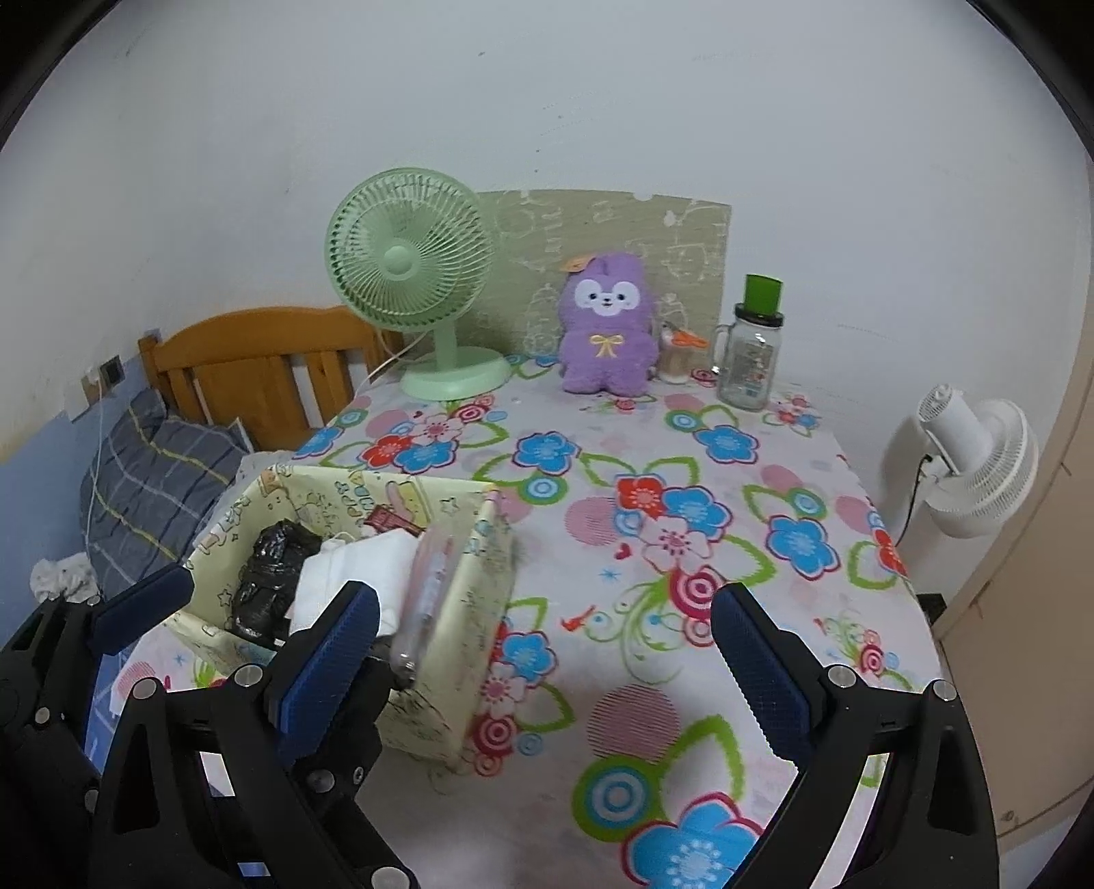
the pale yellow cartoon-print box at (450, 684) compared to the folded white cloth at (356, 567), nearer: pale yellow cartoon-print box
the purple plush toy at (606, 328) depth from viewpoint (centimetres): 54.6
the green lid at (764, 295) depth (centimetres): 46.1
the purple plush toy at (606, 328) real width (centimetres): 13.1
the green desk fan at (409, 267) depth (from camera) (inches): 17.0
